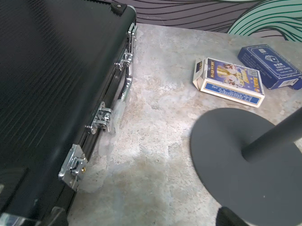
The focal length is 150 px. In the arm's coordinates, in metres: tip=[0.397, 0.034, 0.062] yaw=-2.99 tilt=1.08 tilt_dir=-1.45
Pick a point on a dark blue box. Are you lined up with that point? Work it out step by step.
Dark blue box: pixel (272, 66)
Going straight down, the gripper lands at: (138, 221)
Offset right in the picture ≈ 0.225 m
Offset up in the picture ≈ 0.213 m
Picture right, in the arm's axes = (cos(yaw), sin(yaw)) = (cos(-2.99), sin(-2.99)) = (-0.989, -0.151)
Picture up, in the arm's axes = (-sin(yaw), cos(yaw)) = (0.151, -0.989)
Move = offset right × picture right + offset up × picture up = 0.225 × (-0.989, -0.151) + 0.213 × (0.151, -0.989) = (-0.190, -0.245) m
Target = tip + move = (0.397, 0.034) + (-0.190, -0.245) = (0.207, -0.211) m
Length of the move = √((-0.190)² + (-0.245)²) = 0.310 m
Lined up (within 0.02 m)? 0.310 ≥ 0.02, so no
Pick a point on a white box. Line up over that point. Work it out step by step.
White box: pixel (229, 82)
Going straight down, the gripper lands at: (138, 221)
Offset right in the picture ≈ 0.136 m
Offset up in the picture ≈ 0.168 m
Picture right, in the arm's axes = (cos(yaw), sin(yaw)) = (cos(-2.99), sin(-2.99)) = (-0.989, -0.151)
Picture up, in the arm's axes = (-sin(yaw), cos(yaw)) = (0.151, -0.989)
Move = offset right × picture right + offset up × picture up = 0.136 × (-0.989, -0.151) + 0.168 × (0.151, -0.989) = (-0.109, -0.187) m
Target = tip + move = (0.397, 0.034) + (-0.109, -0.187) = (0.288, -0.153) m
Length of the move = √((-0.109)² + (-0.187)²) = 0.216 m
Lined up to begin with (within 0.02 m)? 0.216 ≥ 0.02, so no
